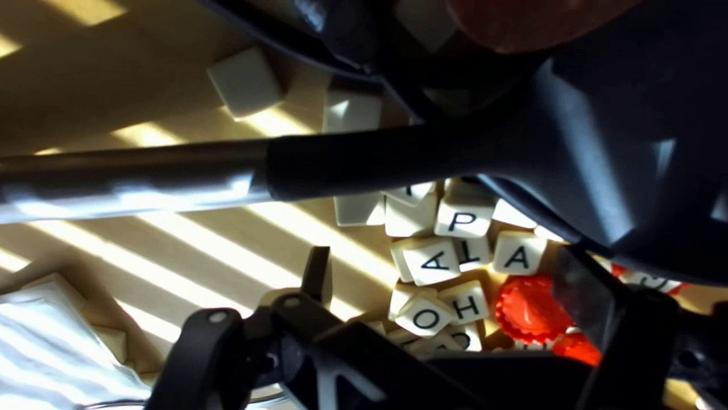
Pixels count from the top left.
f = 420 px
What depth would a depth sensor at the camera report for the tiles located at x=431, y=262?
16.0 centimeters
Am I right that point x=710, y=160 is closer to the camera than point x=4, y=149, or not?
Yes
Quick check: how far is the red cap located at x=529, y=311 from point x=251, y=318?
11.6 centimeters
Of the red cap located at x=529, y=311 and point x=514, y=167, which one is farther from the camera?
The red cap located at x=529, y=311
